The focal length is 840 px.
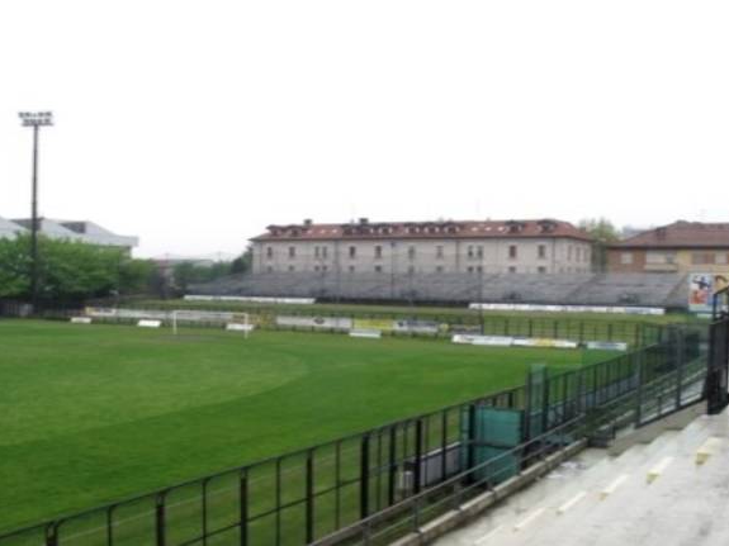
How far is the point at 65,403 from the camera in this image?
26415mm

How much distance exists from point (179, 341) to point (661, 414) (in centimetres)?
3708

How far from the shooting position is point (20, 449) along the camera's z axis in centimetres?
1987

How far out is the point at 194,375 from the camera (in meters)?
33.5

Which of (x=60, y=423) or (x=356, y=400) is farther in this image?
(x=356, y=400)

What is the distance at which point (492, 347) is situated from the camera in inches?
1904

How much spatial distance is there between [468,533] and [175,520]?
4747mm

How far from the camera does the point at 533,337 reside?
5185cm

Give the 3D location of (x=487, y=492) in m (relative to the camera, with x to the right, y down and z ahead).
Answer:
(2.20, 3.93, 15.07)

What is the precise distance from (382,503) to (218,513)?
9.23 ft

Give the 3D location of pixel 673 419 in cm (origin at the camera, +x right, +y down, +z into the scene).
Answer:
(690, 328, 1876)

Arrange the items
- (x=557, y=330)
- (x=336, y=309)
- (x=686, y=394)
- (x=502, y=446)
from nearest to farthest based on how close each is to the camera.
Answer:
(x=502, y=446)
(x=686, y=394)
(x=557, y=330)
(x=336, y=309)

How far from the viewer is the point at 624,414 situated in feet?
68.0

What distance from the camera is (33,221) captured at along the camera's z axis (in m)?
68.5

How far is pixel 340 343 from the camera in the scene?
4906 cm

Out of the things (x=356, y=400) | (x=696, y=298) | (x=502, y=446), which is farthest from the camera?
(x=696, y=298)

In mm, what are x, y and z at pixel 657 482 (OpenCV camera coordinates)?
(4372, 3123, 12550)

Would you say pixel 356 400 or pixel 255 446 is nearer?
pixel 255 446

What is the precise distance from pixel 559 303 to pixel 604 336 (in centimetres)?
2588

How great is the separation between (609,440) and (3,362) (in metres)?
27.9

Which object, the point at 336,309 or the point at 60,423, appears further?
the point at 336,309

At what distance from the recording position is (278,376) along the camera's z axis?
110 feet

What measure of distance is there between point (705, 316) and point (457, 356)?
41.4 ft
